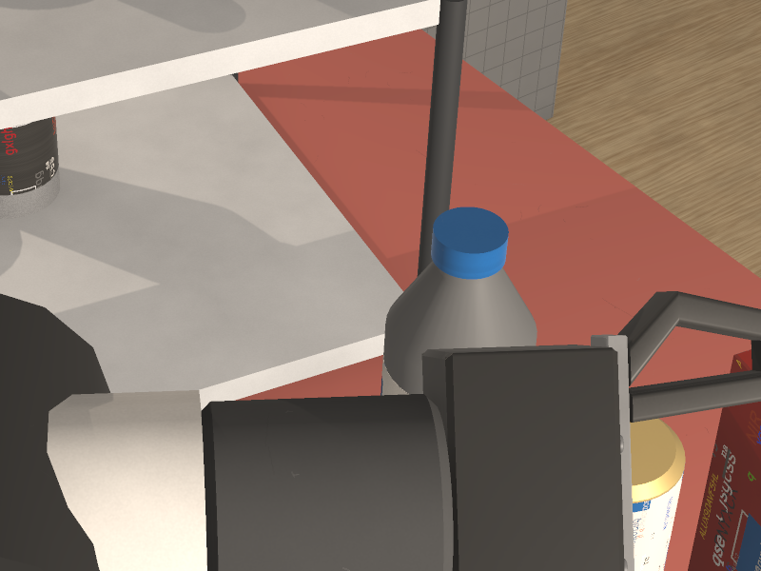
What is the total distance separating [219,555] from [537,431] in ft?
0.30

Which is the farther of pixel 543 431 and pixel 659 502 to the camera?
pixel 659 502

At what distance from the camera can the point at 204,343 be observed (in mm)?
966

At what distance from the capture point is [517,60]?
86.69 inches

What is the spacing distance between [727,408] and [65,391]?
1.026ft

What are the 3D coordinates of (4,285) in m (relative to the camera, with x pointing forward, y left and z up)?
(0.992, 0.186, 0.000)

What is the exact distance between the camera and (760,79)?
7.831ft

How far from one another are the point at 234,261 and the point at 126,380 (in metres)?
0.10

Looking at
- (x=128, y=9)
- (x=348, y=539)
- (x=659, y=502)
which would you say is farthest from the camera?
(x=128, y=9)

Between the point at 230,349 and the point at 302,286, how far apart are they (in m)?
0.06

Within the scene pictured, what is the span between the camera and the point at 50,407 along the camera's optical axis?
1.766 ft

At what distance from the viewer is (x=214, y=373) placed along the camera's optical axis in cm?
95.0

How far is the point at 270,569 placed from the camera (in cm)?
52.9

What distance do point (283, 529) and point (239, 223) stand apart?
523mm

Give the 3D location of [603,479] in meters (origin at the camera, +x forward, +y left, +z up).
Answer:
(0.544, -0.060, -0.052)

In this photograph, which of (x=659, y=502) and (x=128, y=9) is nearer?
(x=659, y=502)

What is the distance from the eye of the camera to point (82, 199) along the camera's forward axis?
1048mm

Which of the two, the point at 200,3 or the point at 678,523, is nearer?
the point at 200,3

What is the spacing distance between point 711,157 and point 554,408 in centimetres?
175.6

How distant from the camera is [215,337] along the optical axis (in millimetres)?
970

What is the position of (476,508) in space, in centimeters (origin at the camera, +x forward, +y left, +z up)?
(53.9, -2.6, -6.0)

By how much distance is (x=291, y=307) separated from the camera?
989 millimetres

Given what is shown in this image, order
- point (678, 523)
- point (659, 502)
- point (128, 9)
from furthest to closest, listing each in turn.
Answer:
point (678, 523) → point (128, 9) → point (659, 502)
